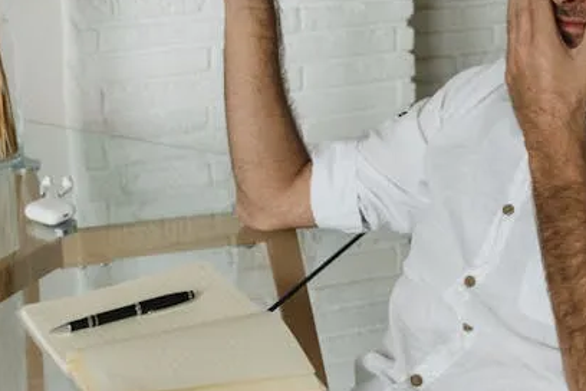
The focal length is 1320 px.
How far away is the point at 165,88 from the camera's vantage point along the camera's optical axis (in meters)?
2.65

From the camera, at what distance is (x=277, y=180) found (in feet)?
5.78

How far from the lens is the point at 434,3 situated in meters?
3.24

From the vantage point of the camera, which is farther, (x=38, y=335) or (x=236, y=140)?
(x=236, y=140)

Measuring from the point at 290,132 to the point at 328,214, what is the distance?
127mm

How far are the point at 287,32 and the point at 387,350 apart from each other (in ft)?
4.17

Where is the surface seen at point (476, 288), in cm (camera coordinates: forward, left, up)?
(147, -20, -10)

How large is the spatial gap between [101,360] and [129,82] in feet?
4.26

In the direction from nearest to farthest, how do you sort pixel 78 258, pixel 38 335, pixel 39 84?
1. pixel 38 335
2. pixel 78 258
3. pixel 39 84

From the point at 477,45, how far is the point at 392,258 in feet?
5.47

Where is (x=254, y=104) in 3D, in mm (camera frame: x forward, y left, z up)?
(1783, 52, 124)

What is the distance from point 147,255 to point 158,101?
1.00 meters

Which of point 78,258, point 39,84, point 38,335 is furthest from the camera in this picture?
point 39,84

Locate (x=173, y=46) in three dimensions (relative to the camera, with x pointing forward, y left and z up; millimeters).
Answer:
(2624, 241, 298)

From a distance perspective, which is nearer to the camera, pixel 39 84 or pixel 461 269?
pixel 461 269

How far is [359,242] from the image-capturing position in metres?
1.75

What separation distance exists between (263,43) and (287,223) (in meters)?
0.25

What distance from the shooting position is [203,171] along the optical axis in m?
2.00

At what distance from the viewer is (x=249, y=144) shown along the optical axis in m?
1.78

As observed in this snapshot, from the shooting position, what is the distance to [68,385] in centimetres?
137

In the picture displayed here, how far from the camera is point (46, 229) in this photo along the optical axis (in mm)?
1796

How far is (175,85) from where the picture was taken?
266 cm
